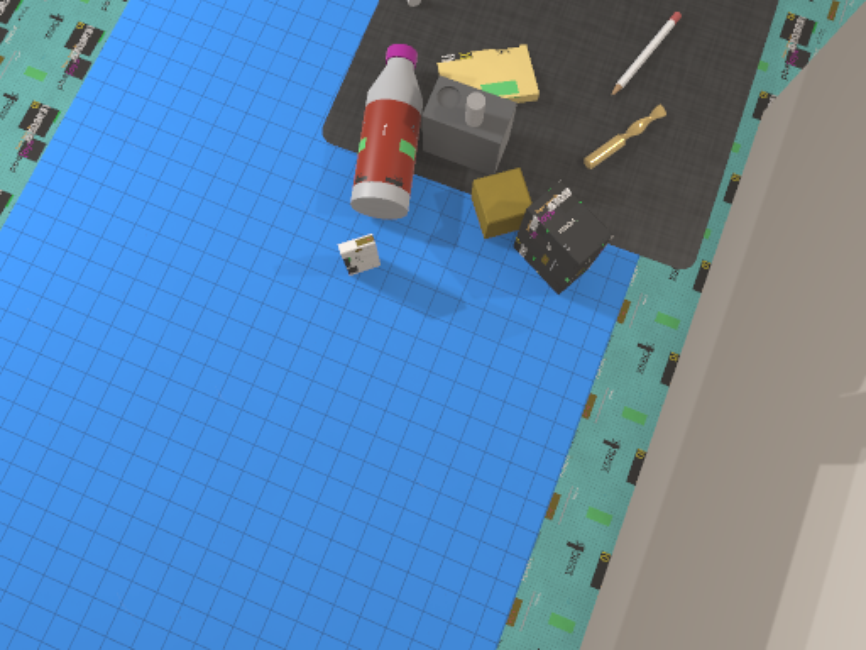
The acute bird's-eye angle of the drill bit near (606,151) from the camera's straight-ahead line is 53 deg.
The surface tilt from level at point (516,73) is 12 deg.
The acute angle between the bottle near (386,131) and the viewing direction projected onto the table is 7 deg.
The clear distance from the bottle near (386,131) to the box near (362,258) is 0.04 m.
